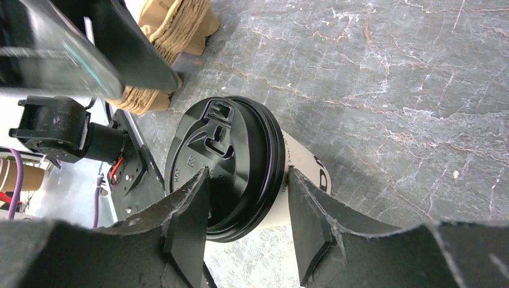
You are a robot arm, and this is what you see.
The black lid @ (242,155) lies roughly 0.022 meters from the fingertips.
